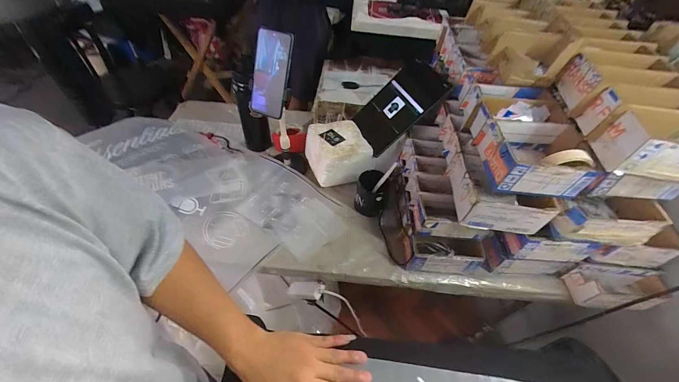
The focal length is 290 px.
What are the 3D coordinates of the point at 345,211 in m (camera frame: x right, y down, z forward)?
(0.017, 0.056, 0.786)

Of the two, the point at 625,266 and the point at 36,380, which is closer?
the point at 36,380

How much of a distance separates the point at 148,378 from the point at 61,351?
11.5 centimetres

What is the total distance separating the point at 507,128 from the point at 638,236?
0.313 metres

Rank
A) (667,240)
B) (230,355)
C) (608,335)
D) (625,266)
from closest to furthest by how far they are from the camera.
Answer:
(230,355) < (667,240) < (625,266) < (608,335)

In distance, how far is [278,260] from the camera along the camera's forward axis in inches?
26.57

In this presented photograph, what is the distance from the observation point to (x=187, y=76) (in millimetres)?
2248

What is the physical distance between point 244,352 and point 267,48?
0.550 meters

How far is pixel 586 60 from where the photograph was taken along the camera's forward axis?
0.559m

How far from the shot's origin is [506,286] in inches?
27.09

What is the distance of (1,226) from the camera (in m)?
0.168

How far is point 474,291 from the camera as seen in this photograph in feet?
2.271

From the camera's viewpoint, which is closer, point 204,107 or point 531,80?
point 531,80

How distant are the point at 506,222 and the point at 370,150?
362mm

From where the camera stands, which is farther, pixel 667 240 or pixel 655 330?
pixel 655 330

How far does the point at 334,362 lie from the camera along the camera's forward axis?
0.417m

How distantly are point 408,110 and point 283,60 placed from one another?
13.72 inches

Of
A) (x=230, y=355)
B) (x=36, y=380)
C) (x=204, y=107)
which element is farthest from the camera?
(x=204, y=107)

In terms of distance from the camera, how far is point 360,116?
0.876 m

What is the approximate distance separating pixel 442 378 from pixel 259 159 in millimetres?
706

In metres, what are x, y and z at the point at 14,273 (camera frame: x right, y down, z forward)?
(-0.188, 0.048, 0.168)

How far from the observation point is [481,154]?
587mm

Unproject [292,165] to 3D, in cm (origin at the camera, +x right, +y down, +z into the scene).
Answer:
(-14.0, -7.6, 85.7)
